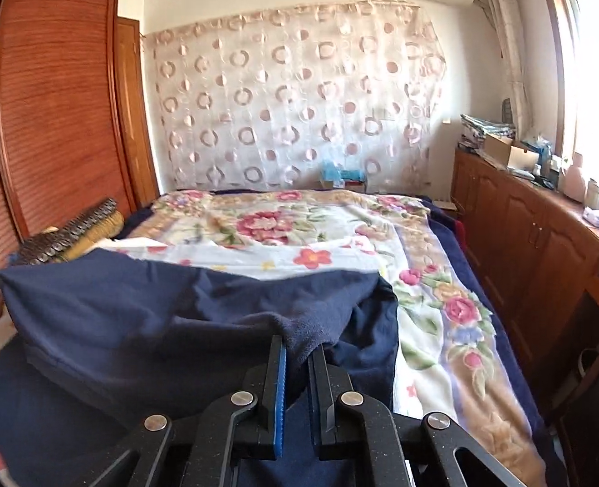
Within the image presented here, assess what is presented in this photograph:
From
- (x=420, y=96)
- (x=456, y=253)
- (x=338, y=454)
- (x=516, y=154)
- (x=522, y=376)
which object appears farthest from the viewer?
(x=420, y=96)

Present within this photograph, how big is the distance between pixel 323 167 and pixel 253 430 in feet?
6.589

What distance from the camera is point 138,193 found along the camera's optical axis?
51.63 inches

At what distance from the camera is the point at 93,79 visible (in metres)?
0.848

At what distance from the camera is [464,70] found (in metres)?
1.437

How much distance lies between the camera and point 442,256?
903 mm

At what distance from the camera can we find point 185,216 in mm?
1269

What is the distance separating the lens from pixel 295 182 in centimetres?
205.7

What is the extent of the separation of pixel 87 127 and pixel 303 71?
53.96 inches

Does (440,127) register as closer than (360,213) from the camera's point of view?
No

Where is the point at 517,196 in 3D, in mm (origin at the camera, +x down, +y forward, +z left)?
(-257, 1027, -1032)

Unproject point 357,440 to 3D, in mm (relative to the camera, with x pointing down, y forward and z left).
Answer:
(52, 60, -16)

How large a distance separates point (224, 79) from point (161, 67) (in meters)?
0.561

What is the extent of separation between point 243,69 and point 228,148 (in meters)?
0.618

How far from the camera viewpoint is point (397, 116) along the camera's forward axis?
169.7 centimetres

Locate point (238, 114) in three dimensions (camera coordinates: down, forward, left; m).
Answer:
(-0.940, 1.848, 0.434)

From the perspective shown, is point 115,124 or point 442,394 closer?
point 442,394

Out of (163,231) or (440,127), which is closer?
(163,231)

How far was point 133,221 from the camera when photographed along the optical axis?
1202 mm

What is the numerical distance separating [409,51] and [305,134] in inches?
38.11

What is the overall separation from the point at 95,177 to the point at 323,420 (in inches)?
53.28

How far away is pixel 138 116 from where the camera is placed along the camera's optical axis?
5.681ft

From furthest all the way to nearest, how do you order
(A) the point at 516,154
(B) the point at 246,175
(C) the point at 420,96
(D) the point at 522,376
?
(B) the point at 246,175 > (C) the point at 420,96 > (A) the point at 516,154 > (D) the point at 522,376
